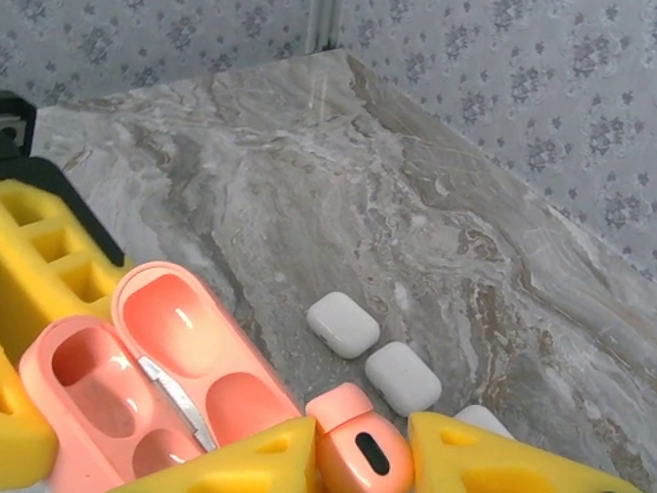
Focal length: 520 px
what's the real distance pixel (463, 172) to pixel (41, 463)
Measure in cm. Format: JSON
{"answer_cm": 58.7}
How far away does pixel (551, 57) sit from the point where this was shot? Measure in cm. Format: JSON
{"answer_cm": 56.7}
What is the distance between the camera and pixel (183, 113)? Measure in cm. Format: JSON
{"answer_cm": 64.4}
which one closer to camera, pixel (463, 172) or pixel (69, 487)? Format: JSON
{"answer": "pixel (69, 487)"}
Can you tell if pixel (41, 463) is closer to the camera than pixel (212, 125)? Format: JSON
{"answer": true}
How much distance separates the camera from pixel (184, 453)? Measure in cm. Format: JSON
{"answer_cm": 10.9}
